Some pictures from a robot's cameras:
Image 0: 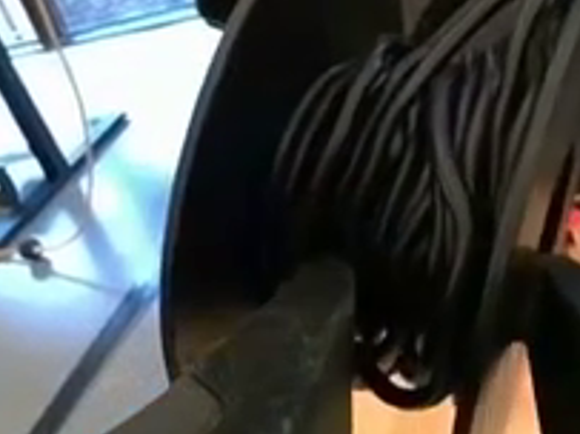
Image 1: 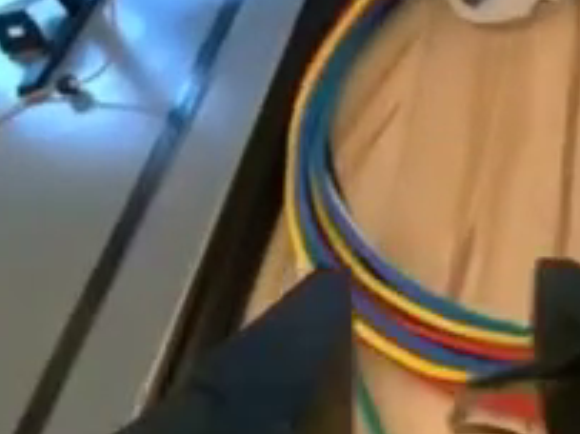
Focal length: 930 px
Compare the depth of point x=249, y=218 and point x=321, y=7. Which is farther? point x=321, y=7
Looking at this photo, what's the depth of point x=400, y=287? 37.2 cm
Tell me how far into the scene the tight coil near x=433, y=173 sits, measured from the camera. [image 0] 10.5 cm
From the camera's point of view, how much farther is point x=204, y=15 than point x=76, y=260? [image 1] 49.6 cm
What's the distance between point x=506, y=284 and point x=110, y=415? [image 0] 194.4 cm
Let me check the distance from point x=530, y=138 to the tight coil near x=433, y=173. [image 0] 1.2 cm
